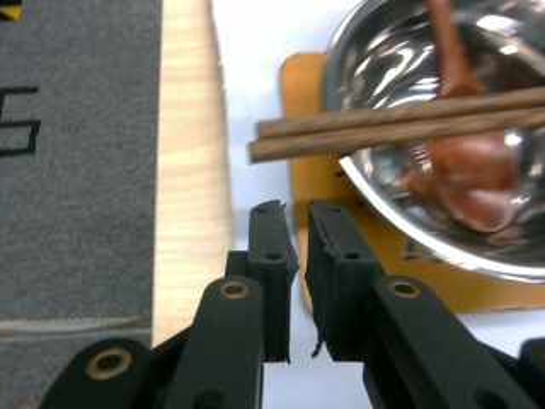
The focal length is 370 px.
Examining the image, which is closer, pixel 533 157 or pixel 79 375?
pixel 79 375

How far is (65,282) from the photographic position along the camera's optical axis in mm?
781

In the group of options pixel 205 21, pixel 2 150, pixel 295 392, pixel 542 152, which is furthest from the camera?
pixel 2 150

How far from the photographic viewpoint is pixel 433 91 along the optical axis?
18.5 cm

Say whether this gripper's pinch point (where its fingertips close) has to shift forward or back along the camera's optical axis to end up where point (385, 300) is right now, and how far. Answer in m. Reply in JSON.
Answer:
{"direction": "back", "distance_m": 0.046}

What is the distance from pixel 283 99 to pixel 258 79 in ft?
0.07

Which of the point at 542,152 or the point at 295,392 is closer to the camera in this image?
the point at 295,392

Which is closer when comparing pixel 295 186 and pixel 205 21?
pixel 295 186

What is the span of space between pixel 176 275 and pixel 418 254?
11.5 centimetres

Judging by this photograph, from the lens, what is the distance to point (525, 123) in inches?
5.38

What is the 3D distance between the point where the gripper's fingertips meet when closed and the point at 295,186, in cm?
6.5

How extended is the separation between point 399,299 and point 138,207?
846 mm

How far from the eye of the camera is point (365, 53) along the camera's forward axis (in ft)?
0.54

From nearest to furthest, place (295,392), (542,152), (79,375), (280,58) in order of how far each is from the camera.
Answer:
1. (79,375)
2. (295,392)
3. (542,152)
4. (280,58)

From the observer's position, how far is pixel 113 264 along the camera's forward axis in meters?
0.80

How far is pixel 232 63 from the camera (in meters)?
0.20

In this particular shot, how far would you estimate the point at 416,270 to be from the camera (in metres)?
0.17

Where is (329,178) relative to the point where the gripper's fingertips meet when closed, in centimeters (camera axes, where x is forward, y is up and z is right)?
(6.5, 2.0, 2.0)

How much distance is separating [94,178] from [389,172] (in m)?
0.84

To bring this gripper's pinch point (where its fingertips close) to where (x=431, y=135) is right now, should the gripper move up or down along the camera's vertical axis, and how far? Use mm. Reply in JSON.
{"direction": "up", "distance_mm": 32}

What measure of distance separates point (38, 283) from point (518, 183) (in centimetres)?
88.1

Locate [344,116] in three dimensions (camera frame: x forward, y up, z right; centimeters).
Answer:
(12.7, 3.0, 2.5)

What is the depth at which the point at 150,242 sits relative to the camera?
2.691ft

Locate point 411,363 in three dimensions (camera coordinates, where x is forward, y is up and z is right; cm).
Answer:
(5.5, -2.4, 2.1)

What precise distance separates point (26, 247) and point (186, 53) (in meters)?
0.78

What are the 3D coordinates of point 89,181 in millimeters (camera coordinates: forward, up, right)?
(859, 54, -432)

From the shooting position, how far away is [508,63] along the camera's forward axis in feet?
0.58
